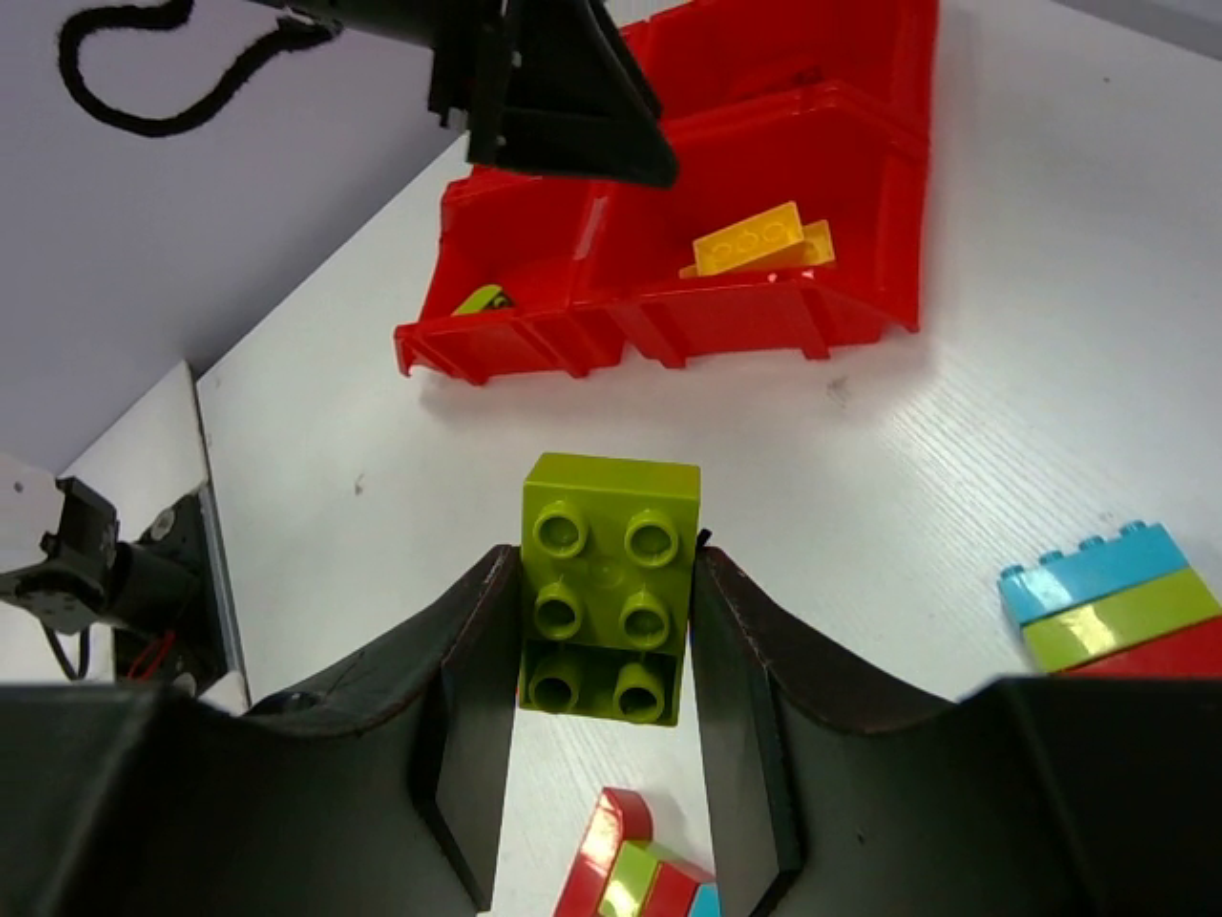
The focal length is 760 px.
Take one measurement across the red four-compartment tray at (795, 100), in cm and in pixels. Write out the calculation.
Actual span ≈ 32.0 cm
Opposite edges: (441, 202), (928, 166)
Apparent span = √((928 − 441)² + (202 − 166)²) = 488 px
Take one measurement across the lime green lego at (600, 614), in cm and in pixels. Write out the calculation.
Actual span ≈ 4.9 cm
Opposite edges: (591, 715), (615, 460)
Apparent span = √((615 − 591)² + (715 − 460)²) = 256 px
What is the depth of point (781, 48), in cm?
49.4
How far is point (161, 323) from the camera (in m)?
0.749
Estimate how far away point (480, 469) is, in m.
0.518
